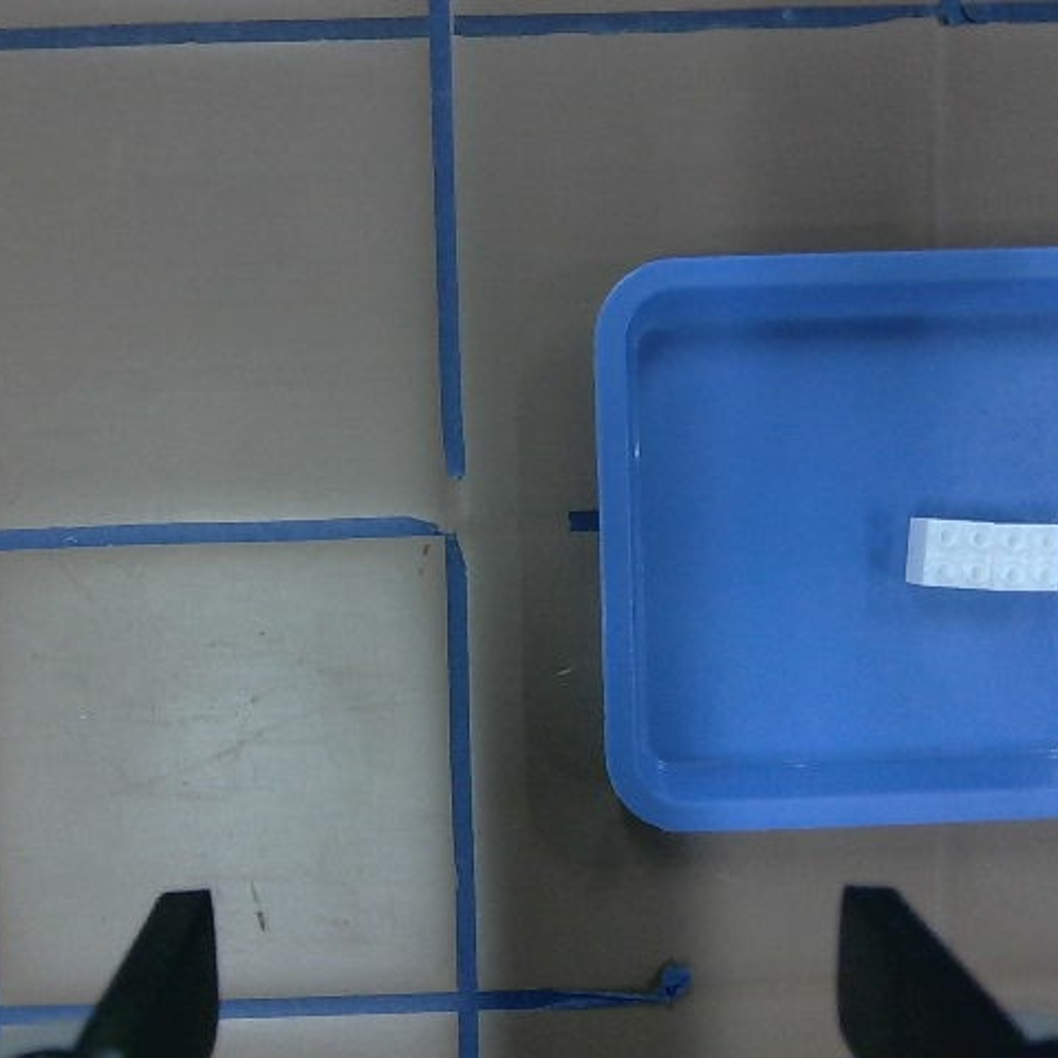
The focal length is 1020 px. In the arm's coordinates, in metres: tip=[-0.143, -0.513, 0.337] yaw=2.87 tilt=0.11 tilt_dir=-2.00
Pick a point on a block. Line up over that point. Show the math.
Block: pixel (988, 556)
Spot straight below the gripper: (473, 645)
Offset right in the image ≈ 0.244 m
Offset up in the image ≈ 0.039 m
Image right, in the arm's axes = (cos(yaw), sin(yaw)) = (cos(2.87), sin(2.87)) = (-0.963, 0.268)
Image up, in the arm's axes = (-sin(yaw), cos(yaw)) = (-0.268, -0.963)
Move = offset right × image right + offset up × image up = 0.244 × (-0.963, 0.268) + 0.039 × (-0.268, -0.963) = (-0.245, 0.028) m
Target = tip + move = (-0.143, -0.513) + (-0.245, 0.028) = (-0.388, -0.485) m
Length of the move = √((-0.245)² + 0.028²) = 0.247 m
Lined up to begin with (within 0.02 m)? 0.247 ≥ 0.02, so no
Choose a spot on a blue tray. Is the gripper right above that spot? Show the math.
Blue tray: pixel (796, 406)
Spot straight below the gripper: (473, 645)
Offset right in the image ≈ 0.159 m
Offset up in the image ≈ 0.114 m
Image right, in the arm's axes = (cos(yaw), sin(yaw)) = (cos(2.87), sin(2.87)) = (-0.963, 0.268)
Image up, in the arm's axes = (-sin(yaw), cos(yaw)) = (-0.268, -0.963)
Move = offset right × image right + offset up × image up = 0.159 × (-0.963, 0.268) + 0.114 × (-0.268, -0.963) = (-0.184, -0.067) m
Target = tip + move = (-0.143, -0.513) + (-0.184, -0.067) = (-0.327, -0.580) m
Length of the move = √((-0.184)² + (-0.067)²) = 0.196 m
Lined up (within 0.02 m)? 0.196 ≥ 0.02, so no
